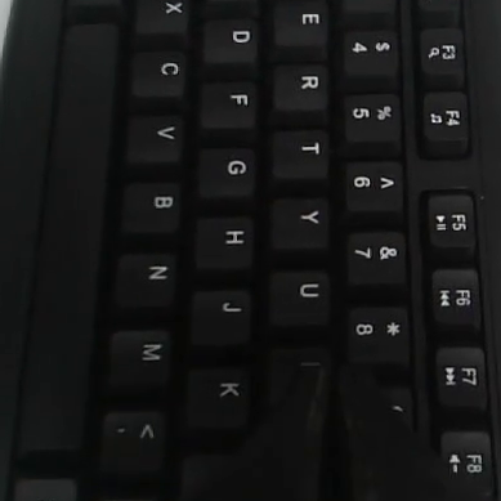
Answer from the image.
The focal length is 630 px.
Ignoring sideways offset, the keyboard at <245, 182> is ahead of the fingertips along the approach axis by 6.1 centimeters.
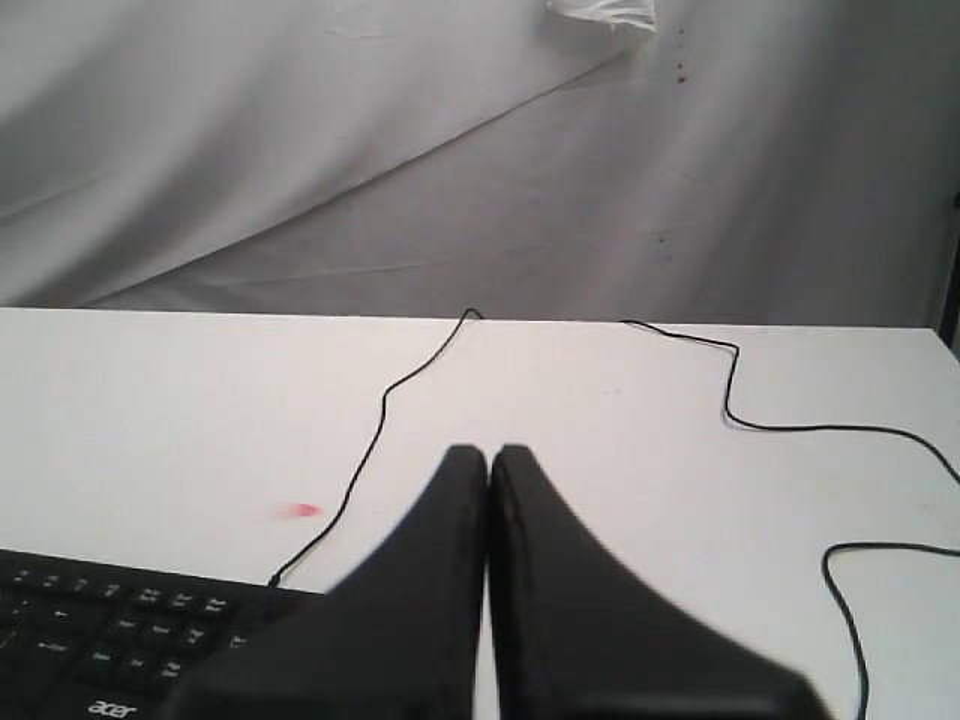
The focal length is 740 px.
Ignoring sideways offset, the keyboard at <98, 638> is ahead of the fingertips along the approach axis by 19.2 centimeters.
